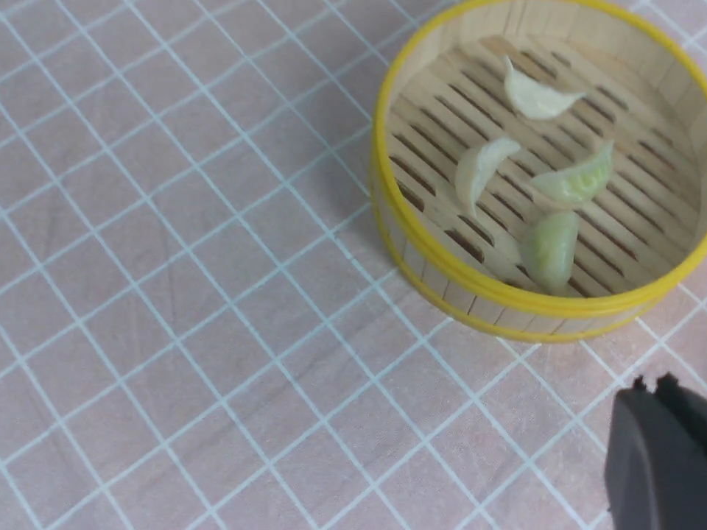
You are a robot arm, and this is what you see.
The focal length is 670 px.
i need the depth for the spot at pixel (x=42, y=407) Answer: Roughly 41.2 centimeters
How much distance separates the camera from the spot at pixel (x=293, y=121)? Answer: Roughly 49.2 centimeters
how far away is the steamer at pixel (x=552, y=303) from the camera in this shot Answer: Roughly 36.8 centimeters
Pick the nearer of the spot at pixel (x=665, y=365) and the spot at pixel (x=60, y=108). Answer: The spot at pixel (x=665, y=365)
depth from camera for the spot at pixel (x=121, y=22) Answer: Roughly 52.7 centimeters
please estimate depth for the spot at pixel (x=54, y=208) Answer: Roughly 46.5 centimeters
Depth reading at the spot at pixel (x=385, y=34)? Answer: Roughly 52.1 centimeters
